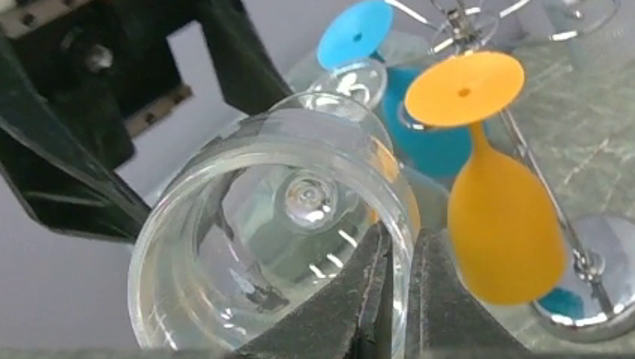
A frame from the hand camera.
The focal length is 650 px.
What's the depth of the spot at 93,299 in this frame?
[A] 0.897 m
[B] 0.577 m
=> [A]
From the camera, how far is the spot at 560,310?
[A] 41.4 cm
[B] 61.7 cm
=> [B]
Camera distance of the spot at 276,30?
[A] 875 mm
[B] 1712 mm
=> [A]
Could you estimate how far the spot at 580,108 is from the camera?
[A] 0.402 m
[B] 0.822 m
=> [B]
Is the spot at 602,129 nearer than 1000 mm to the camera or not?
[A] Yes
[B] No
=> [A]
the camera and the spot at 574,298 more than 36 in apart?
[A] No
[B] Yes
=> [A]
